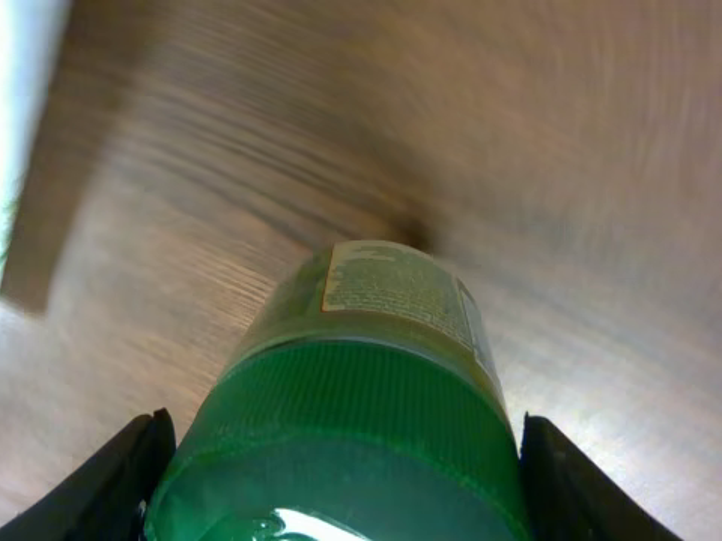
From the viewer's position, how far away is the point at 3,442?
0.216m

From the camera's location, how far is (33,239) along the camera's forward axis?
0.182 metres

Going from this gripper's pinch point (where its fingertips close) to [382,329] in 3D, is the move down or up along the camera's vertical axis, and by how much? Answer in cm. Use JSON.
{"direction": "up", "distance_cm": 2.3}

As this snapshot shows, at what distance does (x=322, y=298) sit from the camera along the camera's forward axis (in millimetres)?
104

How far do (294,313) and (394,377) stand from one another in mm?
28

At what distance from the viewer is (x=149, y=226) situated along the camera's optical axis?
176mm

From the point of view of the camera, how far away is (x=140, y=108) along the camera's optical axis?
16.3 centimetres

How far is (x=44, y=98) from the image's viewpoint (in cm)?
16.0

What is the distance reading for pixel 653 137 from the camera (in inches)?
6.16

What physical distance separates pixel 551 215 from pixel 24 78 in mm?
171

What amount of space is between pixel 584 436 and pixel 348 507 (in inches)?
5.92

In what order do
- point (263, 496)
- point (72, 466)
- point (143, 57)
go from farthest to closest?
1. point (72, 466)
2. point (143, 57)
3. point (263, 496)

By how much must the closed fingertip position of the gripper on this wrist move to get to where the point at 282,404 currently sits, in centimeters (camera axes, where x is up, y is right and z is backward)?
(1.3, -0.7, 1.9)

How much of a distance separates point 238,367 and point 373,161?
9.6 centimetres

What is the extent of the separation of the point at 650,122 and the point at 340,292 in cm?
11.8

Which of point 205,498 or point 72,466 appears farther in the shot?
point 72,466

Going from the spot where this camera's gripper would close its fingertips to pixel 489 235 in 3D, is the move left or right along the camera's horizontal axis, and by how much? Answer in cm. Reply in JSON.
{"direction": "right", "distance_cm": 4.9}

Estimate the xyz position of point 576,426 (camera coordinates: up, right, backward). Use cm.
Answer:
(-5.9, 8.2, -19.1)

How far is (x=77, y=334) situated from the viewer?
0.194 metres

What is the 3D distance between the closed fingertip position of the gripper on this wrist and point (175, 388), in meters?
0.127

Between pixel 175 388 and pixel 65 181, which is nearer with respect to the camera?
pixel 65 181

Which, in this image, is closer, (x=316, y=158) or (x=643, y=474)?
(x=316, y=158)

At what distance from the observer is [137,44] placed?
157mm

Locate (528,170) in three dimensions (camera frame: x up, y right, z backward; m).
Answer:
(0.033, 0.054, -0.162)

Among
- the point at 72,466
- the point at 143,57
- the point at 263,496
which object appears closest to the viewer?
the point at 263,496

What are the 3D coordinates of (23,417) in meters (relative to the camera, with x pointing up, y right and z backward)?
(-0.066, -0.152, -0.210)

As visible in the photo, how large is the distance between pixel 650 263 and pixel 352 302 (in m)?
0.121
